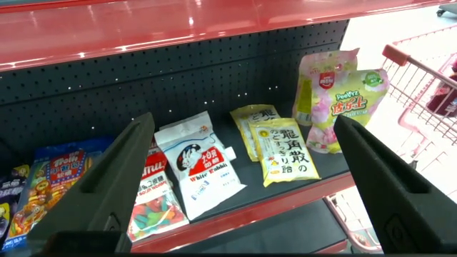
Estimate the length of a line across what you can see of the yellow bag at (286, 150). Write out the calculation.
True size ≈ 12.0 cm
Opposite edges: (258, 157), (305, 146)
Apparent size = √((305 − 258)² + (157 − 146)²) = 48 px
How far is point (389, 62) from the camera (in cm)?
55.7
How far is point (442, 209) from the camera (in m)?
0.072
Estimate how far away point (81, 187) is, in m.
0.081
